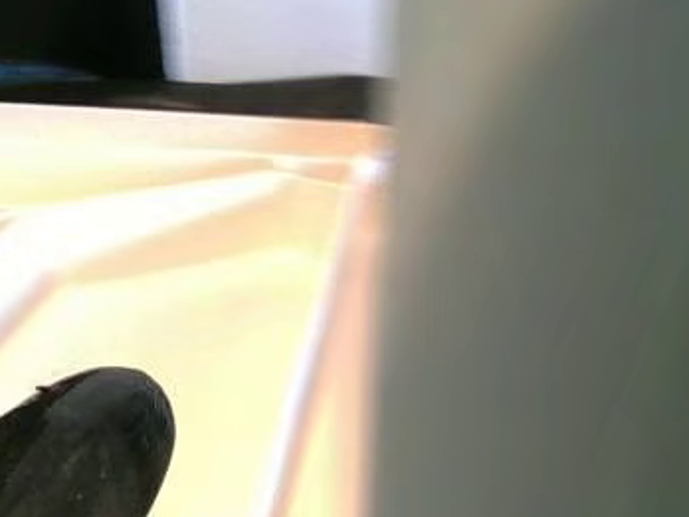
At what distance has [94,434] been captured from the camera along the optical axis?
76 mm

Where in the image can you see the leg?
(652, 331)

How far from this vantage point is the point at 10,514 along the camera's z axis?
6.2 cm

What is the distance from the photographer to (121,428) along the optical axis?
0.08 metres

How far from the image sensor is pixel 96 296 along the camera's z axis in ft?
0.67

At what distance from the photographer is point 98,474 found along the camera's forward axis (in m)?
0.07
